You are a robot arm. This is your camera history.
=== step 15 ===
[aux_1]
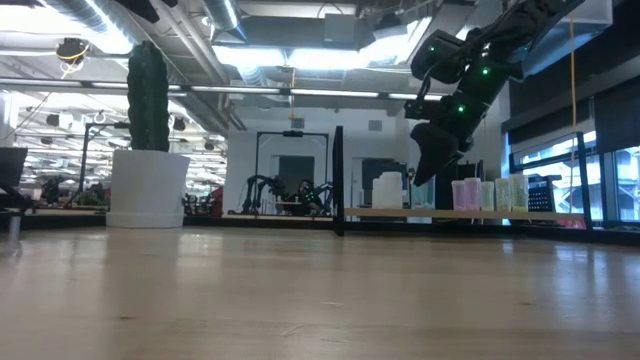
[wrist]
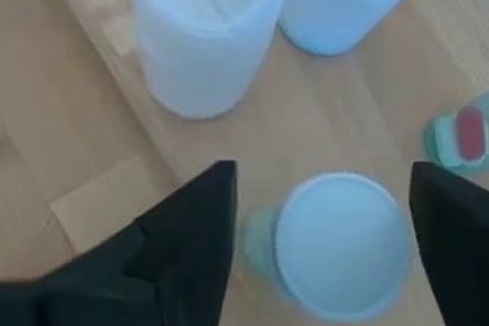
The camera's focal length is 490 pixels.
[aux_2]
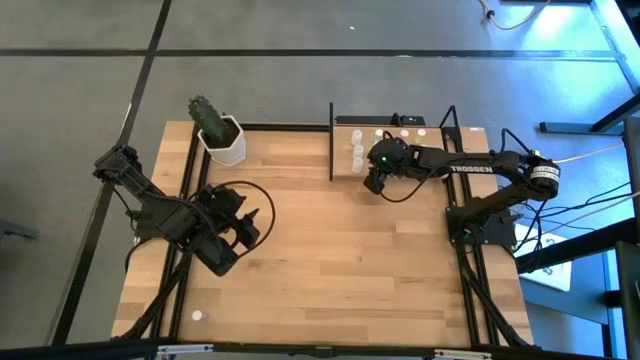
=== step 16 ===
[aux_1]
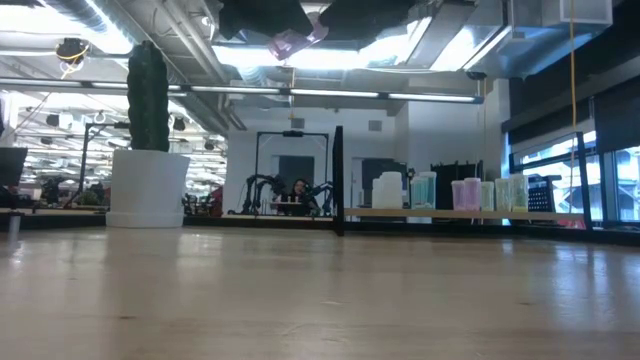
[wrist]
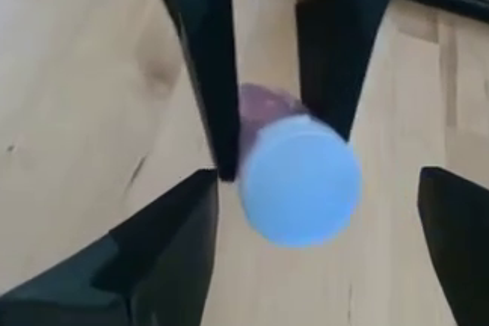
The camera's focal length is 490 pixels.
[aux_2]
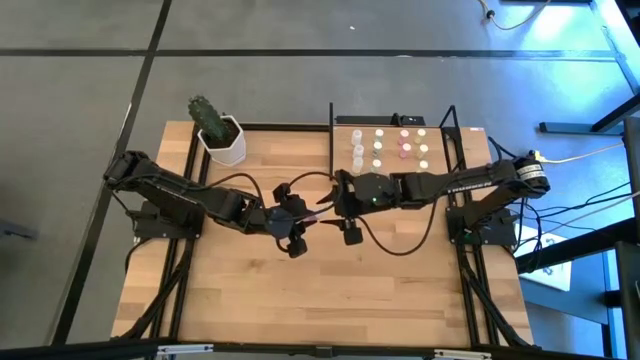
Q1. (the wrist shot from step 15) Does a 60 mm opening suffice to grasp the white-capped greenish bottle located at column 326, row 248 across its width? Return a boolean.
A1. true

